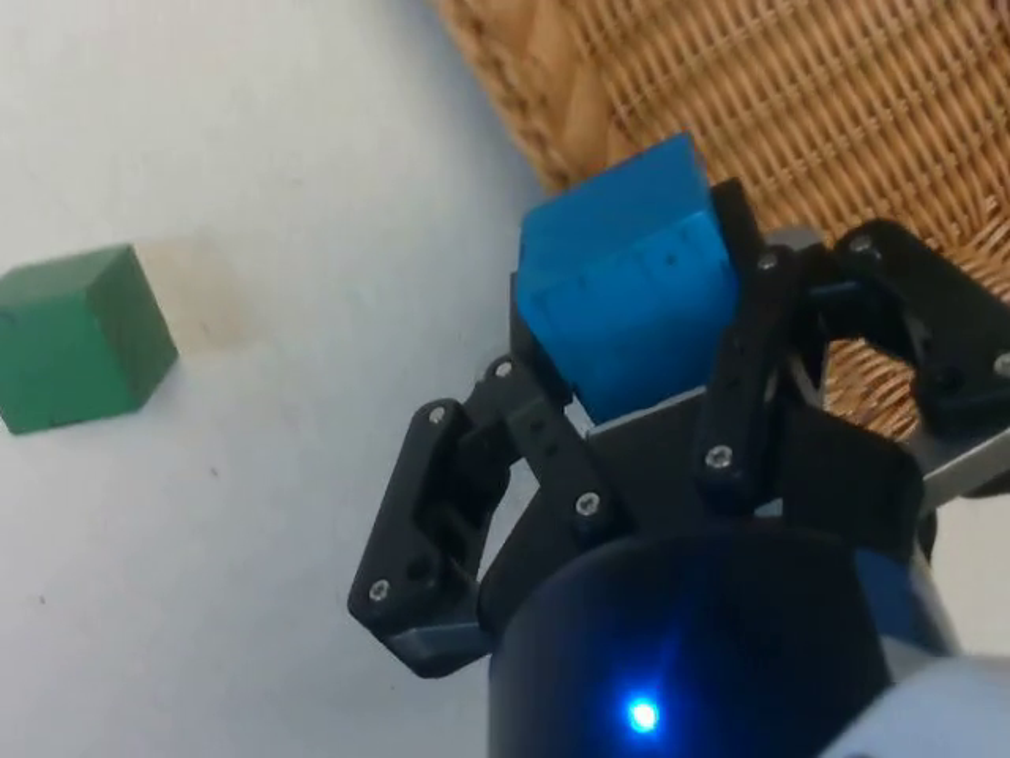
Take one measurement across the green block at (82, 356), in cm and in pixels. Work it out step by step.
True size ≈ 6.3 cm
Endpoints: (64, 259), (95, 418)
Apparent size = √((95 - 64)² + (418 - 259)²) = 162 px
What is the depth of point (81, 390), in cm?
34.6
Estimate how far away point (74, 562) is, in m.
0.444
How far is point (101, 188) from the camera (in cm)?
36.1
